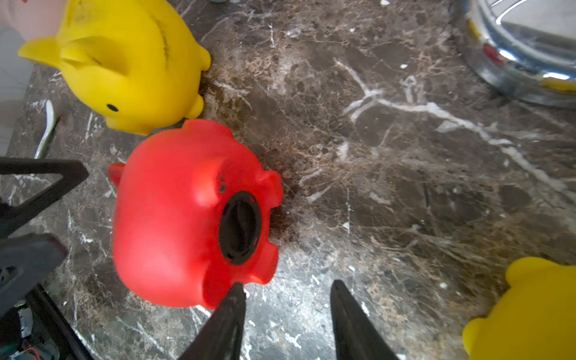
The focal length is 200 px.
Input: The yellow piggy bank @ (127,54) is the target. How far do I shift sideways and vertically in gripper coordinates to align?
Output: 4.7 in left and 3.9 in up.
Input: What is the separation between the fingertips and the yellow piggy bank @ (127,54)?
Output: 7.4 in.
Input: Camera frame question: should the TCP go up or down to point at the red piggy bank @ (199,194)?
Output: Up.
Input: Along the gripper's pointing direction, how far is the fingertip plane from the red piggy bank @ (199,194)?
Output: 1.1 in.
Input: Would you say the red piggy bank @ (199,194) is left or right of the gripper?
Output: Left.
